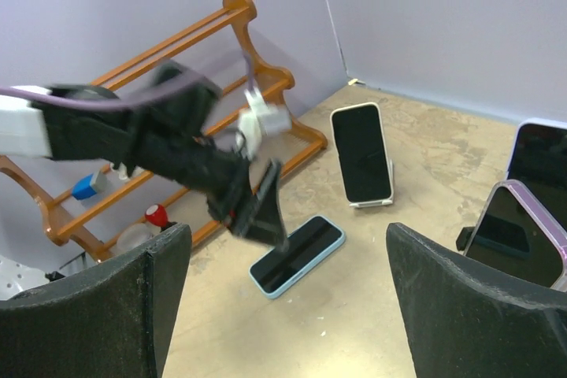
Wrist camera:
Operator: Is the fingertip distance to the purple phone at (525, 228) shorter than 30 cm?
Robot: Yes.
